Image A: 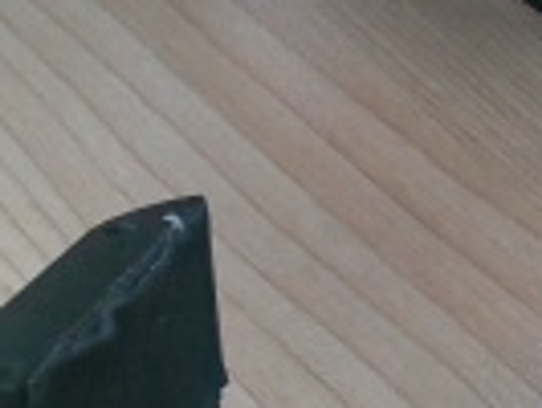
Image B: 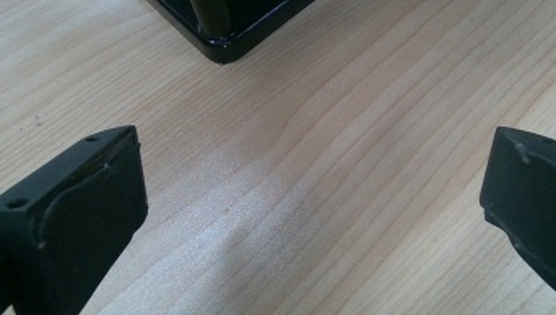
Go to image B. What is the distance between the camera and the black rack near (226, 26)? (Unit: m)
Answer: about 0.162 meters
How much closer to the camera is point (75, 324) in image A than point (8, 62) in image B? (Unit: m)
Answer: 0.111 meters
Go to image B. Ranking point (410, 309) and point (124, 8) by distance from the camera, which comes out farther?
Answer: point (124, 8)
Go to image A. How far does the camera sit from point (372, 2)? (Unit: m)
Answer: about 0.198 meters
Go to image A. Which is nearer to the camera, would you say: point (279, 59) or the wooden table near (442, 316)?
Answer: the wooden table near (442, 316)
